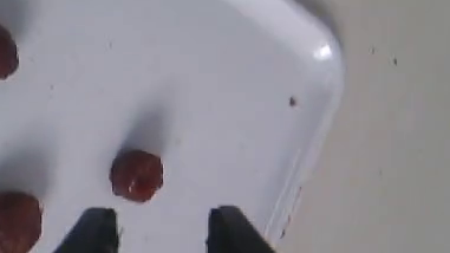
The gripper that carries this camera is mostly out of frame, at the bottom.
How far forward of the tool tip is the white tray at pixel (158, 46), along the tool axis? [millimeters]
The approach depth from the fingertips to the white tray at pixel (158, 46) is about 166 millimeters.

